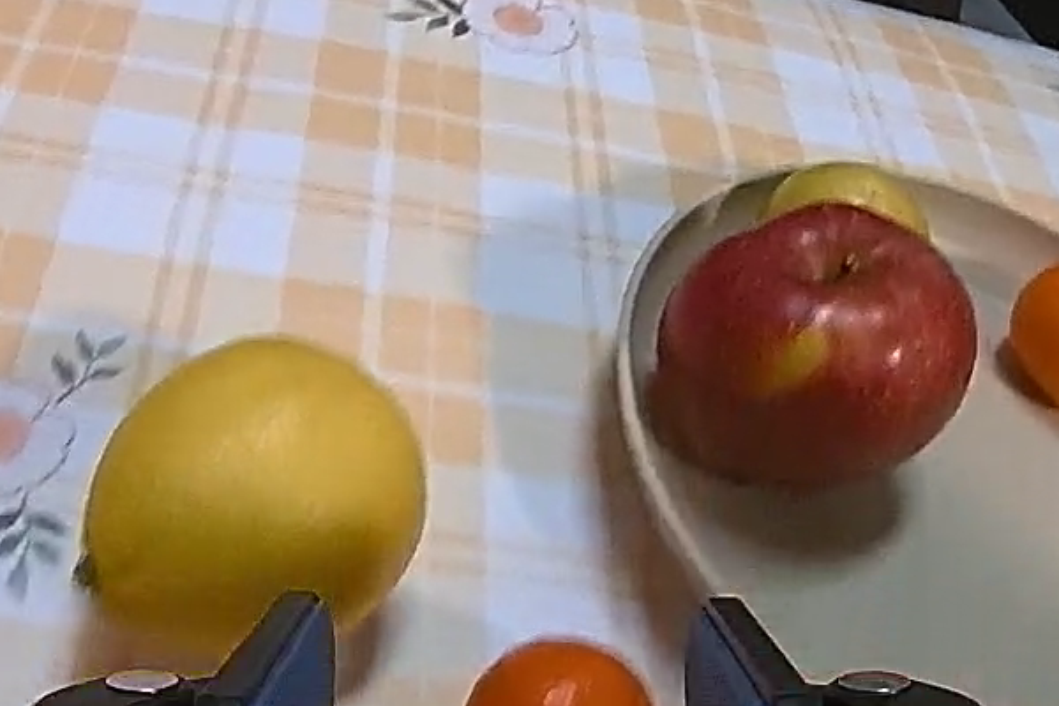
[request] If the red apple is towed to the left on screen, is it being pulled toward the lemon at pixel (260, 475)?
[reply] yes
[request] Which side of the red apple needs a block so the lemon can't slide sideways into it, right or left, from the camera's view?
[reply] left
